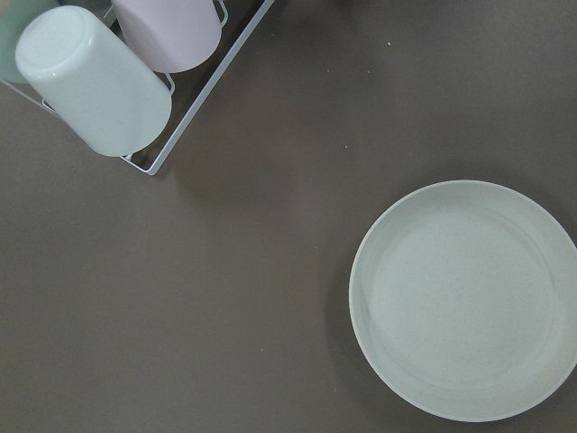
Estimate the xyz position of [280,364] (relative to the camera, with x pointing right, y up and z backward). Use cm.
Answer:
(-0.7, -13.1, -37.8)

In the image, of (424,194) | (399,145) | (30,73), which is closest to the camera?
(30,73)

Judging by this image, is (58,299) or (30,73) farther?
(58,299)

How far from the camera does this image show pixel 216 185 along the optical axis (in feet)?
1.320

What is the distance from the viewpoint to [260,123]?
40.8cm

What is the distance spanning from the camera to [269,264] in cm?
39.0

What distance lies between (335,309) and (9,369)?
0.311 metres

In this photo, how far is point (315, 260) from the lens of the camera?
38.8 cm

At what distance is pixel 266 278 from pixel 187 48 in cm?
20.5

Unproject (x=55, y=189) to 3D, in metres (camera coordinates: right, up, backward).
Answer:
(-0.229, 0.029, -0.412)

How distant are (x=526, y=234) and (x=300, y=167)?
0.696ft

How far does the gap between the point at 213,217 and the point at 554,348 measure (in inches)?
12.70

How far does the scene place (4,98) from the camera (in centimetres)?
42.8

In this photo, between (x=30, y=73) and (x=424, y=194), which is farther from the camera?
(x=424, y=194)

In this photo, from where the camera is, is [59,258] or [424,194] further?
[59,258]

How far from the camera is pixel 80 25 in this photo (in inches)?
9.93

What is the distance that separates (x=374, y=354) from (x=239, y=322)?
0.405 feet

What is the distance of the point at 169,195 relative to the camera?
0.404 m

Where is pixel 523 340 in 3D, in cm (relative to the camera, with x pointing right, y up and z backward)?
(20.4, -10.6, -36.4)

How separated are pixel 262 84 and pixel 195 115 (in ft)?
0.241

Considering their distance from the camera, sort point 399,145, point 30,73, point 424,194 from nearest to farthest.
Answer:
1. point 30,73
2. point 424,194
3. point 399,145

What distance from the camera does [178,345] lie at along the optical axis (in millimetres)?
385

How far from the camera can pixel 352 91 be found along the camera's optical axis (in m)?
0.406
